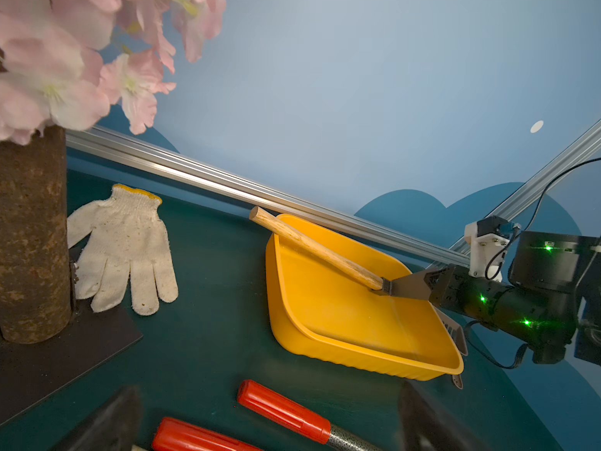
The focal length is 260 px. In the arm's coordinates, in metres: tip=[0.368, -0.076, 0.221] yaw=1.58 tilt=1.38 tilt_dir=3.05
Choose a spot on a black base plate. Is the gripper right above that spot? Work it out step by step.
Black base plate: pixel (2, 373)
Where the gripper would land: below the picture
Gap right in the picture ≈ -0.146 m
Gap up in the picture ≈ 0.060 m
Picture right, in the arm's axes = (cos(yaw), sin(yaw)) = (cos(1.58), sin(1.58)) = (-0.009, 1.000)
Picture up, in the arm's axes = (-sin(yaw), cos(yaw)) = (-1.000, -0.009)
Move = gap right × picture right + gap up × picture up = -0.146 × (-0.009, 1.000) + 0.060 × (-1.000, -0.009) = (-0.059, -0.147) m
Goal = tip + move = (0.368, -0.076) + (-0.059, -0.147) = (0.309, -0.223) m
Length of the move = √((-0.059)² + (-0.147)²) = 0.158 m
Lined up (within 0.02 m)? 0.158 ≥ 0.02, so no
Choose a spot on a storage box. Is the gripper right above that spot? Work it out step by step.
Storage box: pixel (343, 350)
Where the gripper would land: below the picture
Gap right in the picture ≈ 0.189 m
Gap up in the picture ≈ 0.134 m
Picture right, in the arm's axes = (cos(yaw), sin(yaw)) = (cos(1.58), sin(1.58)) = (-0.009, 1.000)
Picture up, in the arm's axes = (-sin(yaw), cos(yaw)) = (-1.000, -0.009)
Move = gap right × picture right + gap up × picture up = 0.189 × (-0.009, 1.000) + 0.134 × (-1.000, -0.009) = (-0.136, 0.188) m
Goal = tip + move = (0.368, -0.076) + (-0.136, 0.188) = (0.232, 0.112) m
Length of the move = √((-0.136)² + 0.188²) = 0.232 m
Lined up (within 0.02 m)? 0.232 ≥ 0.02, so no
